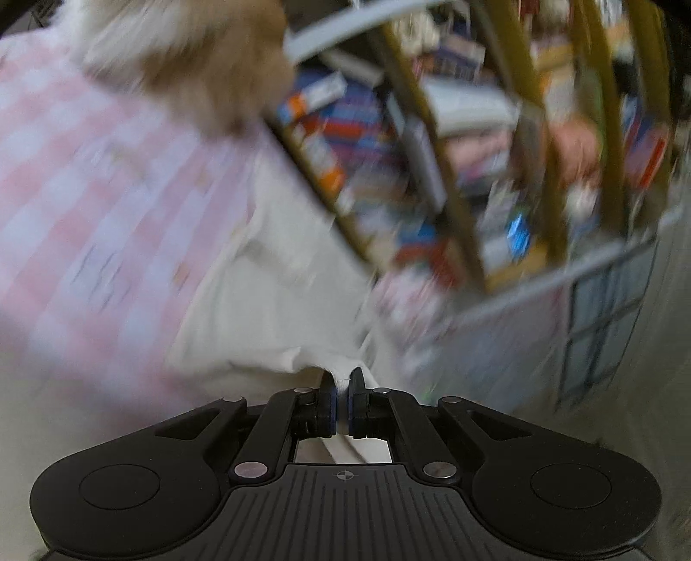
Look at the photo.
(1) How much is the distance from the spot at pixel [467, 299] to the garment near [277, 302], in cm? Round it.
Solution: Around 87 cm
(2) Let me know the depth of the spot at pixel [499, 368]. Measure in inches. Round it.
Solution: Around 75 in
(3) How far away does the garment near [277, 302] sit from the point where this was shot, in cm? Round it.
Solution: Around 37 cm
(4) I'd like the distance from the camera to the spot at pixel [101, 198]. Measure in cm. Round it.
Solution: Around 18 cm
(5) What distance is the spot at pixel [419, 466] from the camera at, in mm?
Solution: Around 60 mm
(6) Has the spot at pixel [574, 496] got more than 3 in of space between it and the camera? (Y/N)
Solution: N
